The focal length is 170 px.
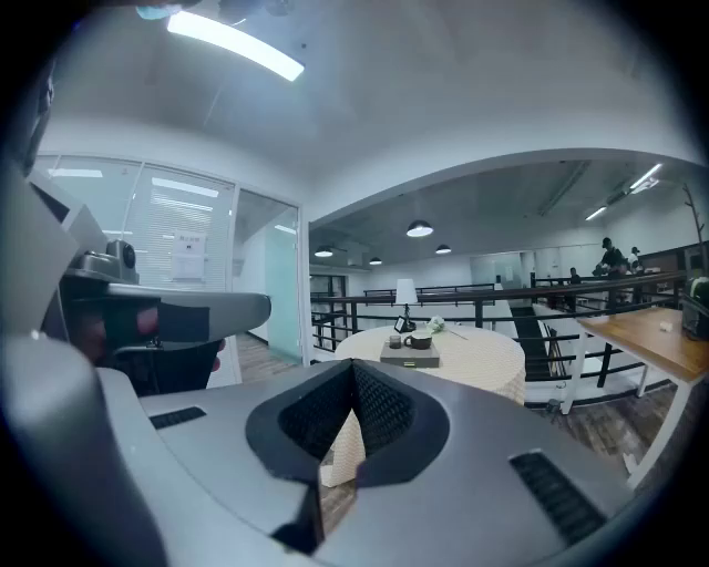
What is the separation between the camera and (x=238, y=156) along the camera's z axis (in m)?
1.584

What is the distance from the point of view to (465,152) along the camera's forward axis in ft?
3.641

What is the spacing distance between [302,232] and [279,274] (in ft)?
2.483

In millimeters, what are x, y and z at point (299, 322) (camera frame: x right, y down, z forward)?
(-750, 591, 2197)

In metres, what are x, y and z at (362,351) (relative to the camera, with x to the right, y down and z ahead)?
(0.046, 0.374, 0.829)

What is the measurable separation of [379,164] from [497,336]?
1983 mm

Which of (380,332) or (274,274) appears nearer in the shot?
(380,332)

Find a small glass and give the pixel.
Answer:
(396, 341)

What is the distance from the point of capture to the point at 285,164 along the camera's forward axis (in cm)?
209.5

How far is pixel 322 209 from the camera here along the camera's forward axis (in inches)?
89.66

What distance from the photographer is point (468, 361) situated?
0.571m

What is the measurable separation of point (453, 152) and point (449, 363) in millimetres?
1724

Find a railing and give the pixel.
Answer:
[500, 306]

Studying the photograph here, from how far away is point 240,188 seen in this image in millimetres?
1632

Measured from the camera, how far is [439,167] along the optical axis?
128.6 cm

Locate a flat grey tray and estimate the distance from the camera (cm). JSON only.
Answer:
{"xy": [410, 358], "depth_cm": 59.8}

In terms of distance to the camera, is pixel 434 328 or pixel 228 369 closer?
pixel 434 328

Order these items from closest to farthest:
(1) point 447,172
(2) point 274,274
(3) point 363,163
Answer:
(1) point 447,172
(3) point 363,163
(2) point 274,274

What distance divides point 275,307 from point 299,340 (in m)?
0.745

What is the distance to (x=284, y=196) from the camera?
2.095 m

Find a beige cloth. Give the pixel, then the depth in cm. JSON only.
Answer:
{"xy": [466, 360], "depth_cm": 58.4}

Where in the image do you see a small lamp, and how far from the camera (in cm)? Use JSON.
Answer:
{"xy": [404, 296], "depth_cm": 112.7}
